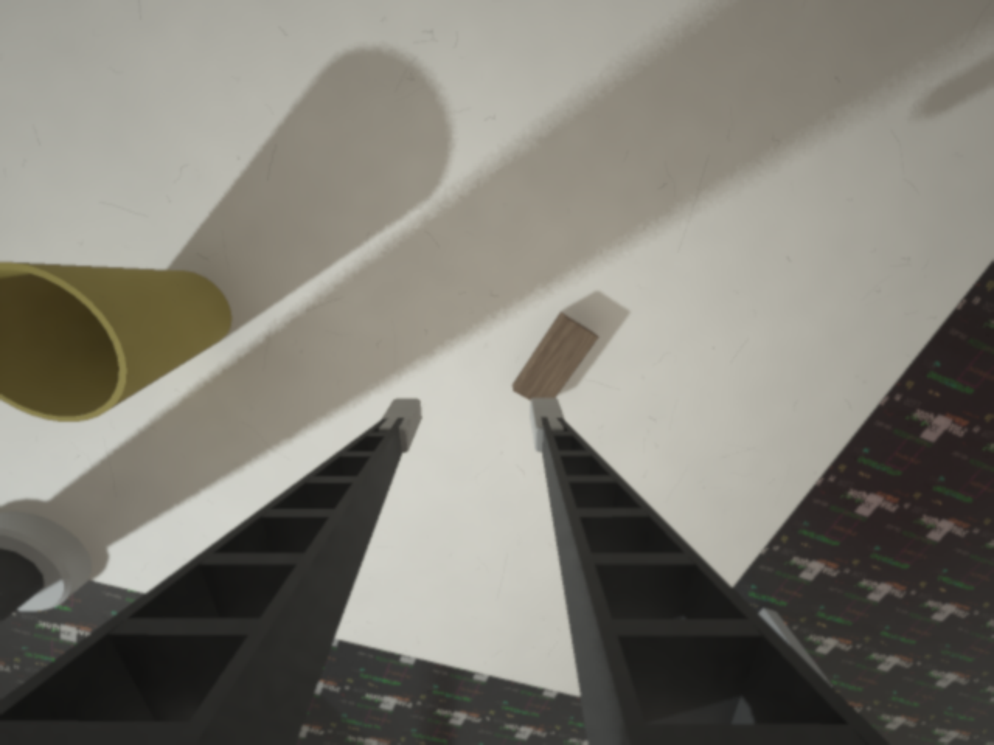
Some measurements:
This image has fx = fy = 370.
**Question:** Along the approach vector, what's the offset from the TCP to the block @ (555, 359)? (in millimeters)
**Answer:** ~106 millimeters.

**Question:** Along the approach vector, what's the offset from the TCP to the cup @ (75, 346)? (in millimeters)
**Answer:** ~62 millimeters.

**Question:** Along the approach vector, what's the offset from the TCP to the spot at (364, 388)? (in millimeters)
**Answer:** ~117 millimeters.

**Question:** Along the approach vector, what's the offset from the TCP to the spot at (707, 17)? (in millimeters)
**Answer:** ~125 millimeters.

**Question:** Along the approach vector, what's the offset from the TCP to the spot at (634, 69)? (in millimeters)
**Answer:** ~124 millimeters.

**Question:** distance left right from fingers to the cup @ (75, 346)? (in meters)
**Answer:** Left by 0.224 meters.

